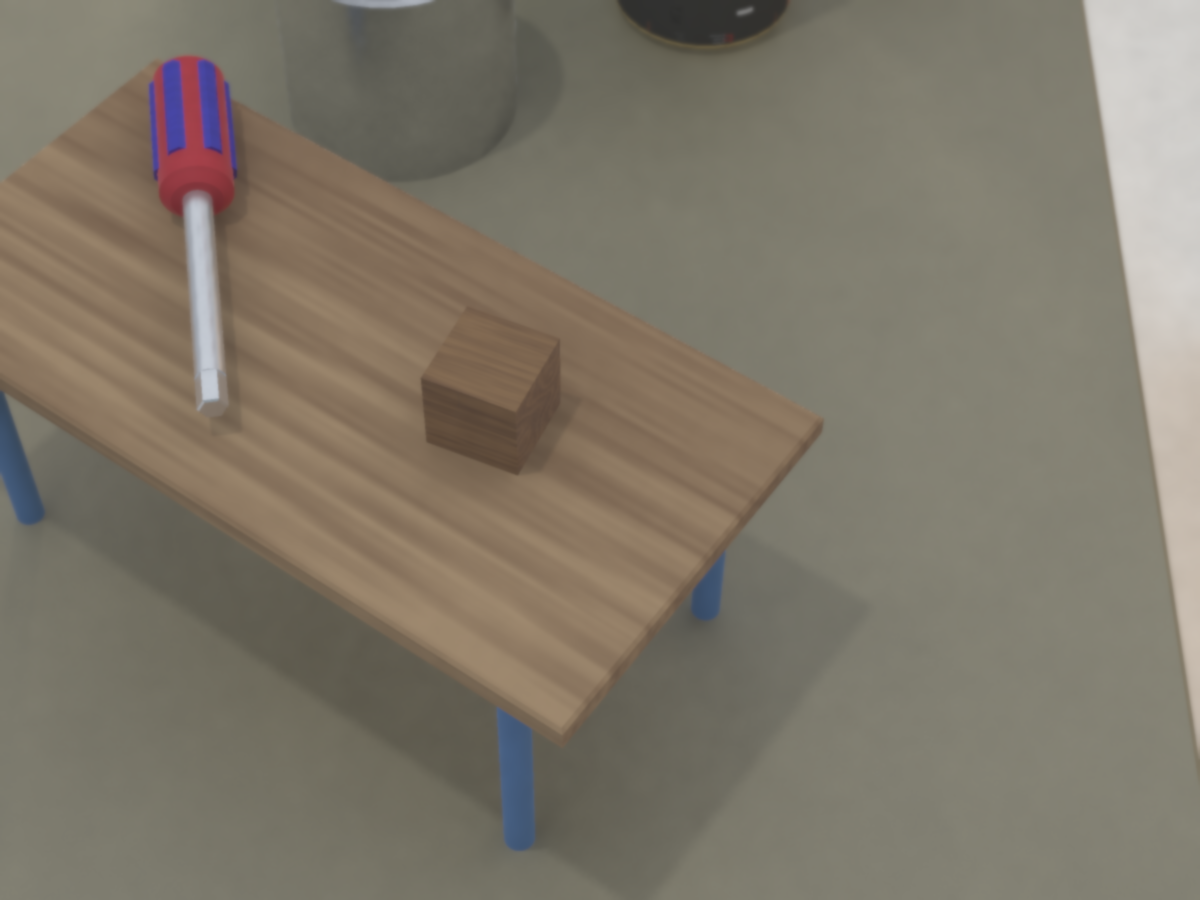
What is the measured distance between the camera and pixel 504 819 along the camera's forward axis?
549 mm

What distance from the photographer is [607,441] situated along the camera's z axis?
0.523 m

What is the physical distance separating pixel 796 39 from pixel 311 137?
0.598 feet

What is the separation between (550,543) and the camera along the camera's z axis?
1.651ft

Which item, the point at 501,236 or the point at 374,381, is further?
the point at 501,236

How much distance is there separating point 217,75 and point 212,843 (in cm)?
21.2

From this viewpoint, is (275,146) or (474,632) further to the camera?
(275,146)

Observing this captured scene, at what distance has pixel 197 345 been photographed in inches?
20.55

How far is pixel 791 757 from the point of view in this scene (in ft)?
1.894

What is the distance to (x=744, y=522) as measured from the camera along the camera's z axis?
1.685ft

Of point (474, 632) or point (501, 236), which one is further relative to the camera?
point (501, 236)

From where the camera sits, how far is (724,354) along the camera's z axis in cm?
66.6

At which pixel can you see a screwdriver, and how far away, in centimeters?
(197, 198), 55.2 centimeters

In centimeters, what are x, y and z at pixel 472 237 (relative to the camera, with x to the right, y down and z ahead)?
(-3.5, -5.8, 56.5)

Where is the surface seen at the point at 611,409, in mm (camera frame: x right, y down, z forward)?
(3, -10, 529)

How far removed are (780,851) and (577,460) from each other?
12.6 cm

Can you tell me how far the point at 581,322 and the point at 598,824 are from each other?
0.137 meters

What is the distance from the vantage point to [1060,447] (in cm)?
64.5
